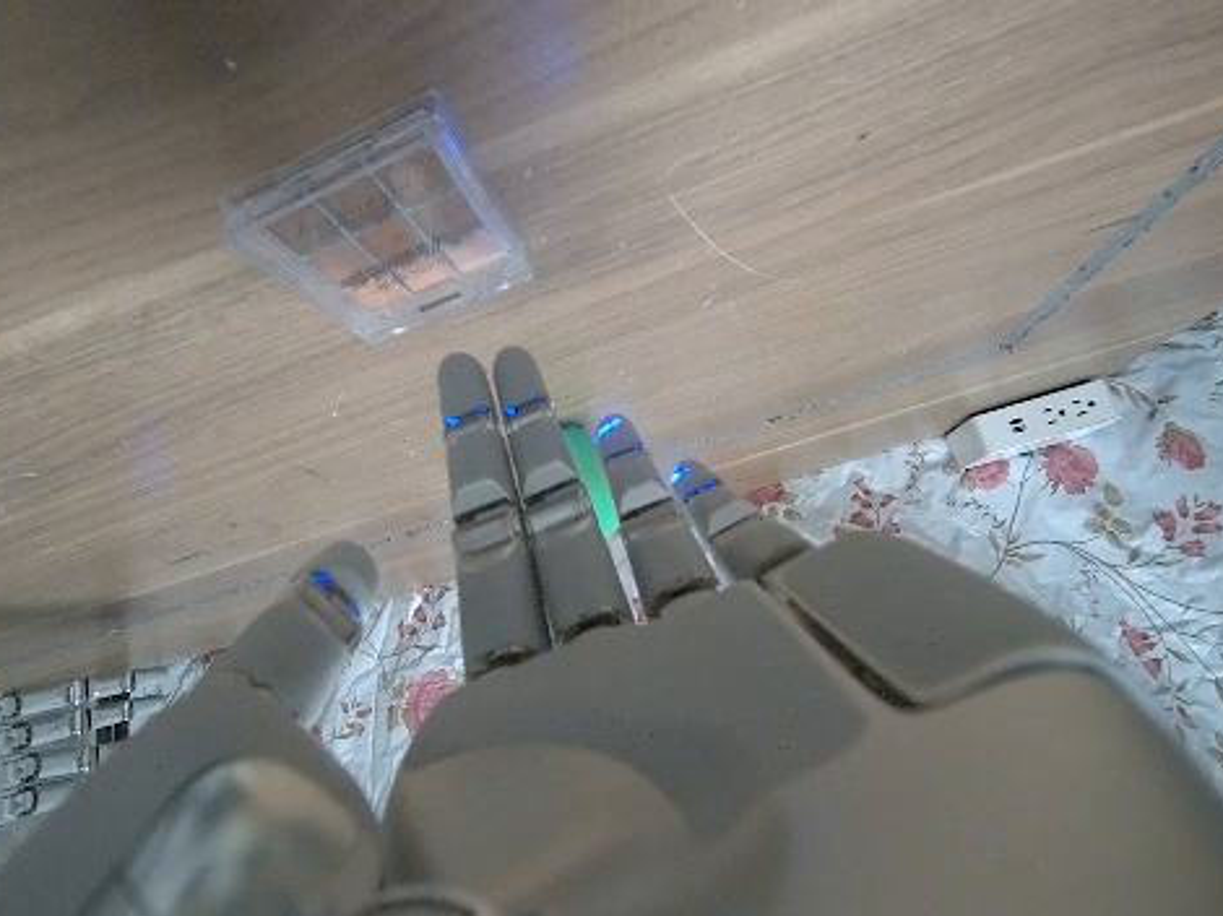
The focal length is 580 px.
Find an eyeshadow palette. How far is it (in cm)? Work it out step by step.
Pixel: (378, 219)
Endpoints: (292, 282), (483, 183)
Size in pixels = sqrt((483 - 292)^2 + (282 - 183)^2) = 215 px
Physical size ≈ 7.1 cm
Distance from the camera = focal length * physical size / size in pixels = 580 * 7.1 / 215 = 19.2 cm
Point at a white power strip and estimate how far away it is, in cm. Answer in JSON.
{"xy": [1039, 415], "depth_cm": 63.4}
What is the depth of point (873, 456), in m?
0.72
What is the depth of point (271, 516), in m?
0.41
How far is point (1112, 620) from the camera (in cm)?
63.1
